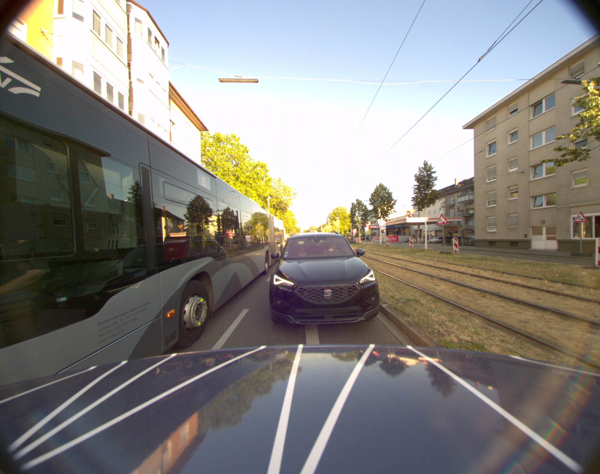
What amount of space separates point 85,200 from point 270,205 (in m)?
48.3

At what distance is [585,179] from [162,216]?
85.4 ft

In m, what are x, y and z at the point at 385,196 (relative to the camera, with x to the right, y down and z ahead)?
(10.46, -5.34, 26.22)

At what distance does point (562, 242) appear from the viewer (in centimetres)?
1653

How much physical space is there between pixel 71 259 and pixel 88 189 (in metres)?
0.58

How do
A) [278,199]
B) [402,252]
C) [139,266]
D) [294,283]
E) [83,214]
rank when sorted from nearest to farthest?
[83,214] → [139,266] → [294,283] → [402,252] → [278,199]

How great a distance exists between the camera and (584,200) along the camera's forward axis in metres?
15.2

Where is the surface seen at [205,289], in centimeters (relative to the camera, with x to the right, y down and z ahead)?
(-159, 83, 351)

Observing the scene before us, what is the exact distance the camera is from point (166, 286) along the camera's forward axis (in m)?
2.53

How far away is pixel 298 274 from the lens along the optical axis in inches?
145

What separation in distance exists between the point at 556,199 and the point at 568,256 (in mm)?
5352

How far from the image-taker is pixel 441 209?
5479cm

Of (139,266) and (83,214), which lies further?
(139,266)

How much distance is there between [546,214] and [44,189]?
27662mm

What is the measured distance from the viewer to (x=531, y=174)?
62.0 ft

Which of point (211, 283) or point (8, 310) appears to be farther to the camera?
point (211, 283)

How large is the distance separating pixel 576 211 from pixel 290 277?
2416 cm

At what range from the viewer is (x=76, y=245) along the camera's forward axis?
1782mm

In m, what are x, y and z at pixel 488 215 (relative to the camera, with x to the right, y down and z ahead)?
(20.46, -2.64, 23.04)

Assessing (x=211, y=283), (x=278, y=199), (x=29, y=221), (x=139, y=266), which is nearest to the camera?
(x=29, y=221)

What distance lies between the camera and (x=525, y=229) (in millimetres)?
19218

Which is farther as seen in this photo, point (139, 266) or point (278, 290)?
point (278, 290)

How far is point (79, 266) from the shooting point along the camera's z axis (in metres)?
1.83
